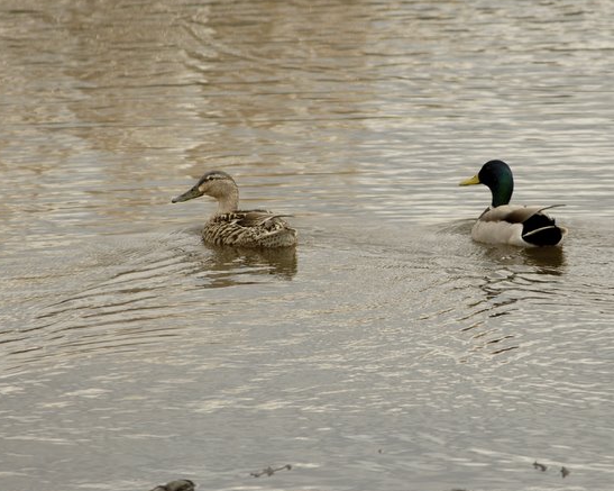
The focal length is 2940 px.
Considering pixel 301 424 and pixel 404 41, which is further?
pixel 404 41

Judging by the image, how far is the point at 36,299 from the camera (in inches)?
986

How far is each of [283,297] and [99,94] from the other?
2205 centimetres

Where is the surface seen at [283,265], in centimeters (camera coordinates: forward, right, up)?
(2751, -22, -19)

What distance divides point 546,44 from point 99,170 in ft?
62.8

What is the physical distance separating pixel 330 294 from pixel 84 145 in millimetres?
14492

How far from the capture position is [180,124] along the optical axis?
41.4 m

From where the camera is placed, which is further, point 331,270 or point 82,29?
point 82,29

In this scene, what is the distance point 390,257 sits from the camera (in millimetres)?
27160

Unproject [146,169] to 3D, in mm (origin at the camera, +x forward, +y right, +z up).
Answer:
(36339, -1982, 942)

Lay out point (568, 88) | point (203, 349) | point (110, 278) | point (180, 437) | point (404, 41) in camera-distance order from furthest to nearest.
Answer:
point (404, 41)
point (568, 88)
point (110, 278)
point (203, 349)
point (180, 437)

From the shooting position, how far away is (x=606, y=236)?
28.4m

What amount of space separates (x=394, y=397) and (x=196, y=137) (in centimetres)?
2087

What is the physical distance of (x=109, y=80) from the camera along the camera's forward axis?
162 ft

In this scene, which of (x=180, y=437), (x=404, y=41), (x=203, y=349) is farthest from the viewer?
(x=404, y=41)

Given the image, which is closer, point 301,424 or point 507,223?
point 301,424

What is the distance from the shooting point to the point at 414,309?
23596 millimetres

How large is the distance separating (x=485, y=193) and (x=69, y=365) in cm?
1361

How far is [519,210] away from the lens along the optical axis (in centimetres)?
2846

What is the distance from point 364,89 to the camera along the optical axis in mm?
45888

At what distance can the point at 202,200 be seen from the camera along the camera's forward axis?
113ft

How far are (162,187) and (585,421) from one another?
55.9 feet

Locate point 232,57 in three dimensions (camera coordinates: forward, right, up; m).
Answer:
(53.16, -1.34, 3.39)
